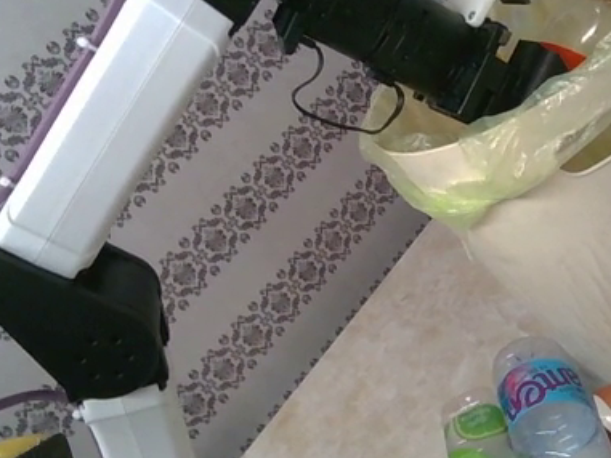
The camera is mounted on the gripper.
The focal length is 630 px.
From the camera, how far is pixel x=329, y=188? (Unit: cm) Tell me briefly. The range from the camera to pixel x=329, y=188 is 92.9 centimeters.
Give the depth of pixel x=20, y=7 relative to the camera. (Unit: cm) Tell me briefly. The estimated depth of pixel x=20, y=7 from the camera is 70.5 centimeters.
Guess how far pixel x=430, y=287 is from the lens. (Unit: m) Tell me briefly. Pixel x=430, y=287 lies at roughly 0.811 meters from the camera.
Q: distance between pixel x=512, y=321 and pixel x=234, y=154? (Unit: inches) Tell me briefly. Pixel x=234, y=154 lies at a distance from pixel x=512, y=321 of about 16.7 inches.
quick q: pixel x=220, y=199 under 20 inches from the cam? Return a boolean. False
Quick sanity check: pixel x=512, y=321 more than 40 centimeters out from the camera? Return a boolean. True
